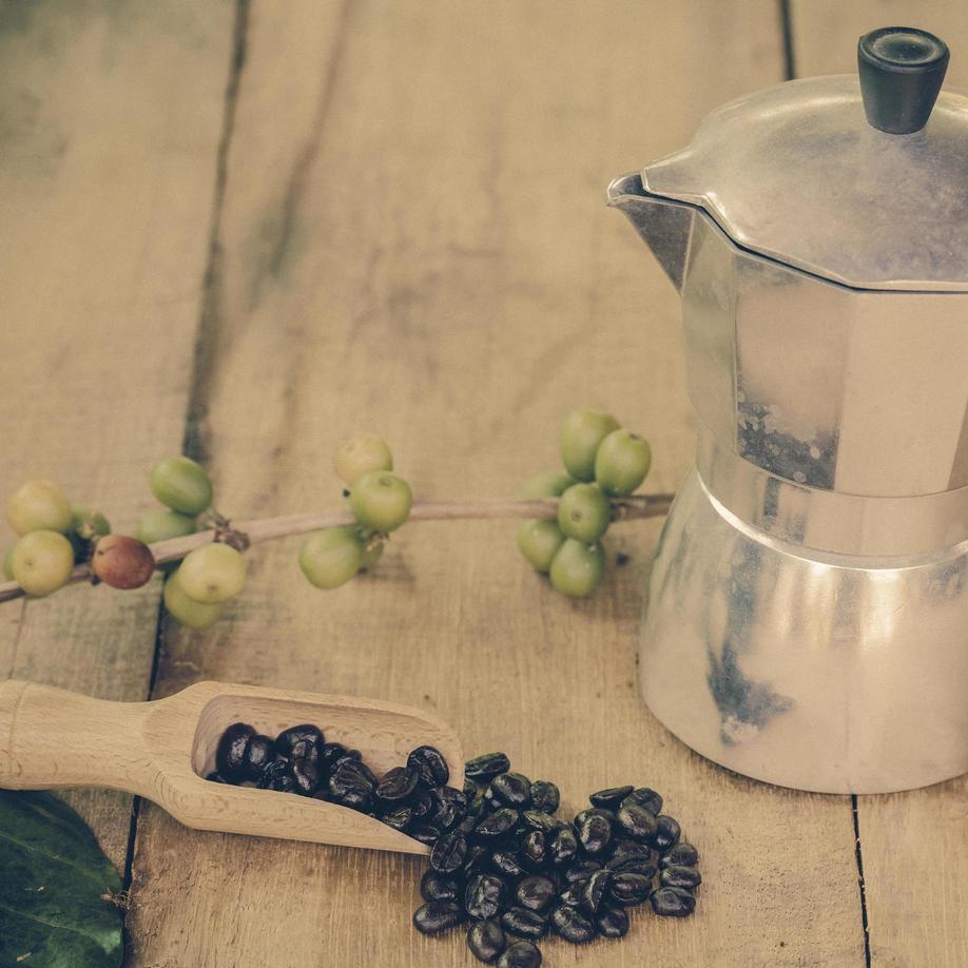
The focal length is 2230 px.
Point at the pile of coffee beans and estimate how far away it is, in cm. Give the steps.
Pixel: (491, 840)
Edges: (217, 752), (692, 910)
Apparent size = √((692 − 217)² + (910 − 752)²) = 501 px
Physical size ≈ 12.2 cm
Depth = focal length × physical size / apparent size = 2230 × 12.2 / 501 = 54.3 cm
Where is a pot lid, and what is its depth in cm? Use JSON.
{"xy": [889, 177], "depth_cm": 48.2}
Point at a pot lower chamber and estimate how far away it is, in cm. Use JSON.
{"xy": [834, 651], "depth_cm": 53.6}
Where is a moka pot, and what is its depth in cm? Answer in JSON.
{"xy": [887, 406], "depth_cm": 49.6}
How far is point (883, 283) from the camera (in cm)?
47.3
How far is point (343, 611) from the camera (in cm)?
61.3
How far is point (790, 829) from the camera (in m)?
0.557
